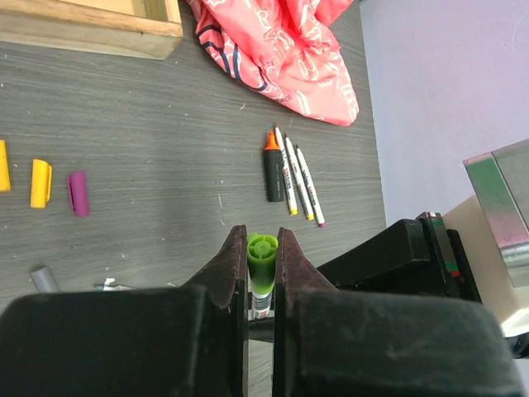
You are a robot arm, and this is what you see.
Tell me whether the white pen at (311, 189) sits left of the fingers. No.
What's the approach-axis offset to the orange cap at (273, 145) from the fingertips? 26.5 cm in the pointing direction.
Left or right: where is the orange cap at (273, 145) relative to the jaws? Easy: right.
What lateral correction lines the TCP up with the lime green cap at (261, 250)? For the lime green cap at (261, 250): 0.1 cm to the right.
Please say distance from gripper finger tip until the white-barrelled pen at (289, 186). I'd put it at 32.4 cm.
